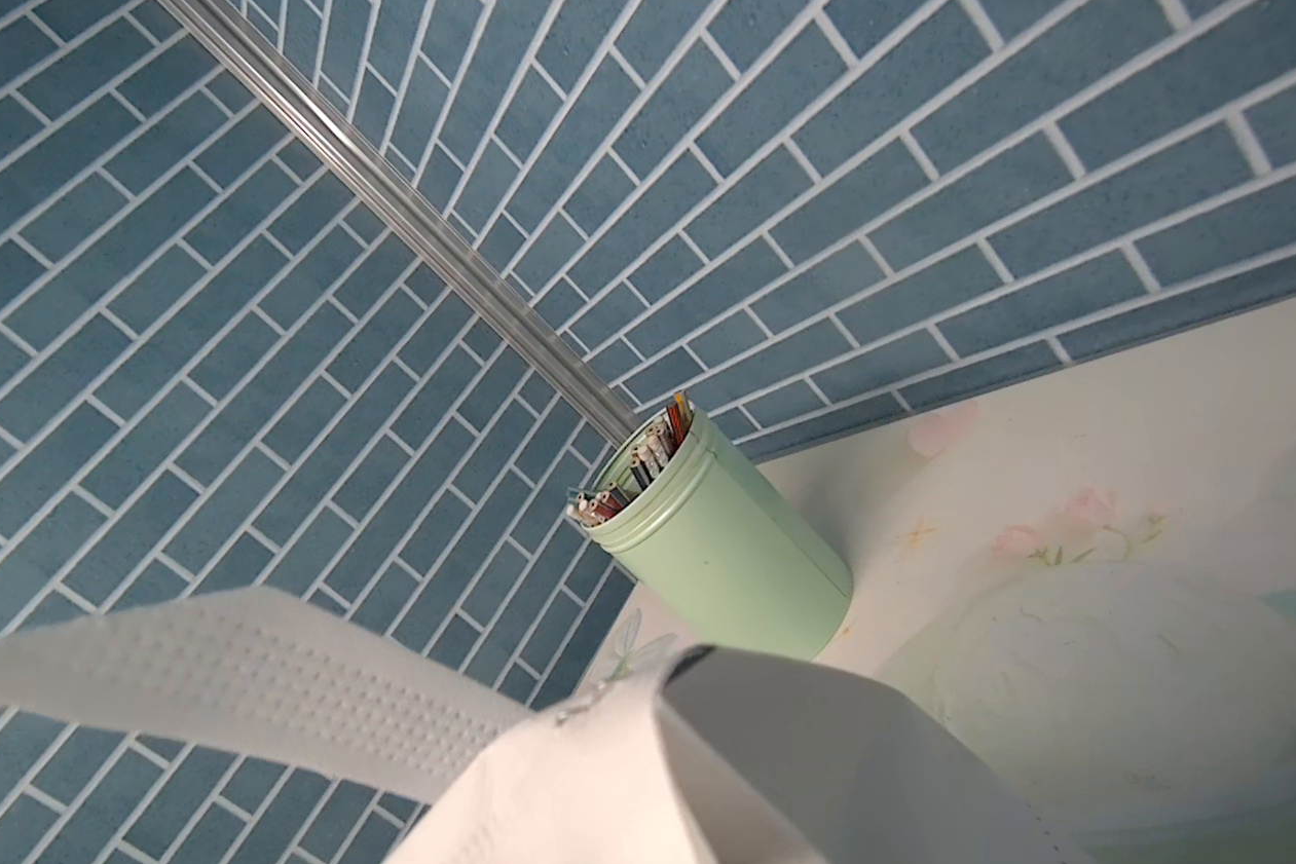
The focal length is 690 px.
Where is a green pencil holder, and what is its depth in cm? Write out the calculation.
Pixel: (723, 549)
Opposite edges: (653, 481), (828, 640)
Size in the image = √((828 − 653)² + (640 − 481)²) = 236 px
True size ≈ 15.7 cm
Depth = focal length × true size ÷ size in the image = 690 × 15.7 ÷ 236 = 45.9 cm
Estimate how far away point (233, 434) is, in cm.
65.9
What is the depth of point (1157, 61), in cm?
33.5
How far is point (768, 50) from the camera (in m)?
0.432
